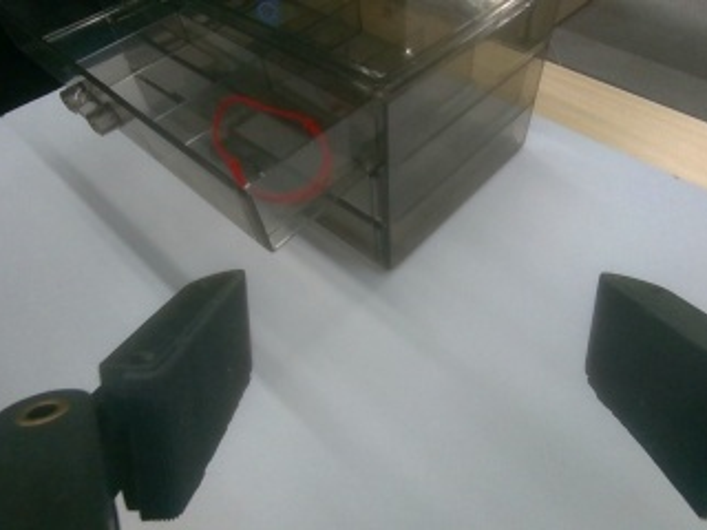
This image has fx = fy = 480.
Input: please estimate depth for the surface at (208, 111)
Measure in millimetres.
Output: Estimated at 290mm.
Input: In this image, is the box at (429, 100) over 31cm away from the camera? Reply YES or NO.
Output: NO
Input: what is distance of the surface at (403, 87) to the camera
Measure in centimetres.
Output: Depth: 17.4cm.
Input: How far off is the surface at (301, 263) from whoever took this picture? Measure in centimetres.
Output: I'd estimate 26.6cm.
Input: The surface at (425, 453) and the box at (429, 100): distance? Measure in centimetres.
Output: I'd say 14.6cm.
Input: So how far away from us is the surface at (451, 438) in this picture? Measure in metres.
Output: The camera is 0.203m from the surface at (451, 438).
